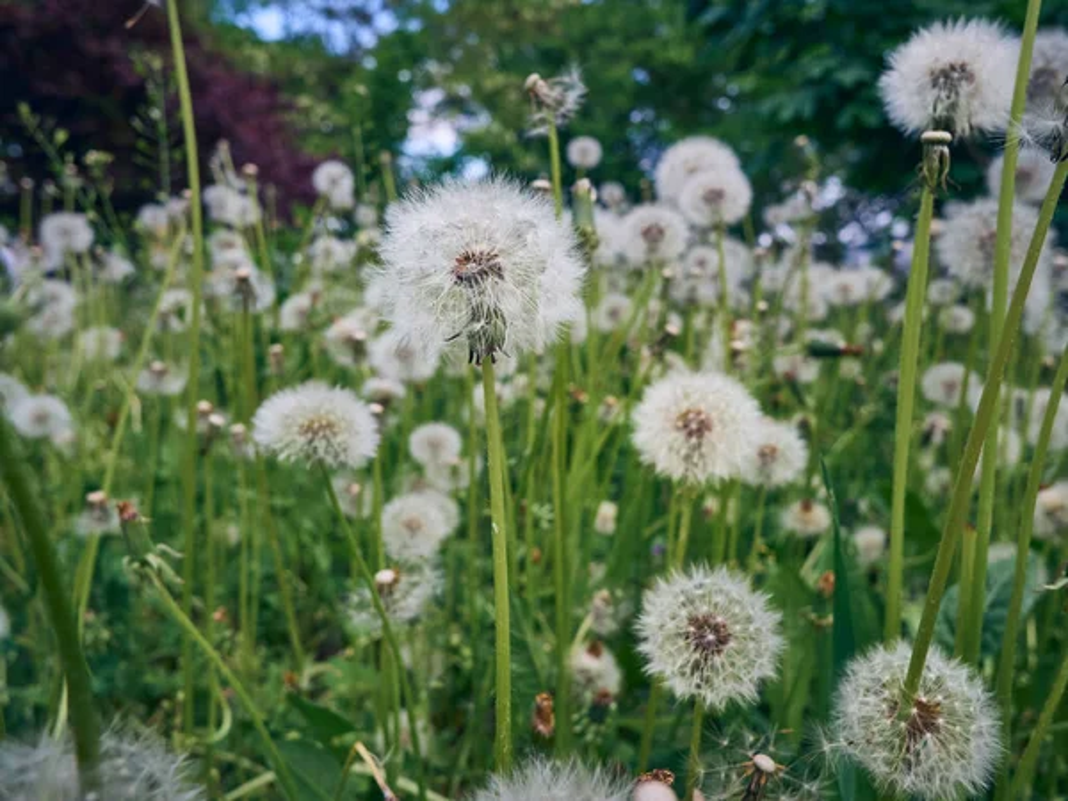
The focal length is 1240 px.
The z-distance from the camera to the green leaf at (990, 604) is 42.0 cm.
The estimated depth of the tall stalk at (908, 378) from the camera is 32.2 cm.
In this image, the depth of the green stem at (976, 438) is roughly 26.6 cm.
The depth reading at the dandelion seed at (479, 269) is 29.3 cm.
